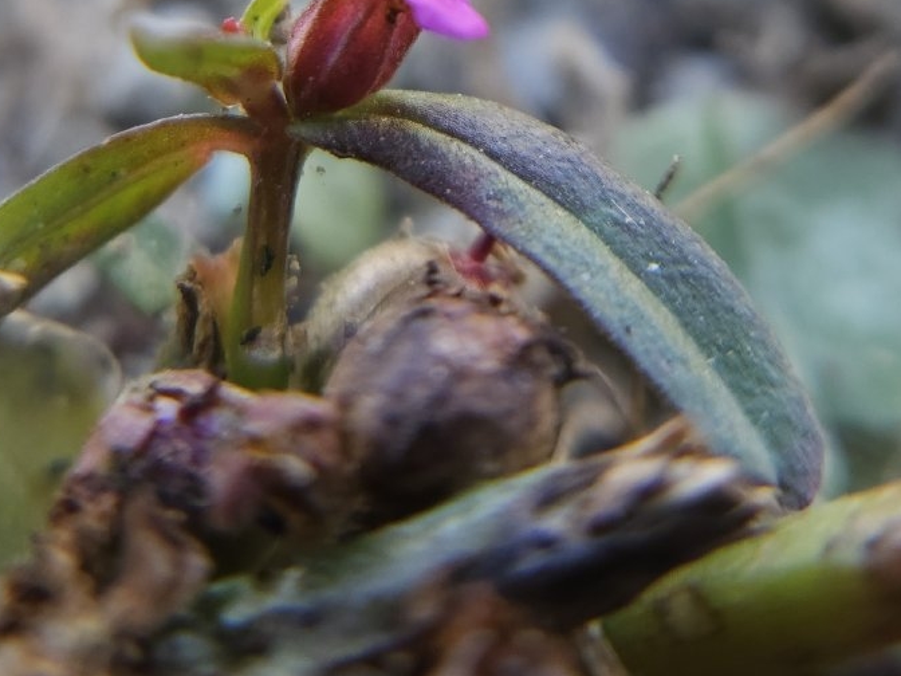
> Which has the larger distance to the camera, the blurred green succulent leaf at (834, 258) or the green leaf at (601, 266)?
blurred green succulent leaf
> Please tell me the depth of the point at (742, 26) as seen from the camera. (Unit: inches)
2.5
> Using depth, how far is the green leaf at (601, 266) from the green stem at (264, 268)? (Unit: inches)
0.3
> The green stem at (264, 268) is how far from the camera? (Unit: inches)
1.5
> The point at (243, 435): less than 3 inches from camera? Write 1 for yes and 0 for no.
1
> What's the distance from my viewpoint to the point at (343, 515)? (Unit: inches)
1.3
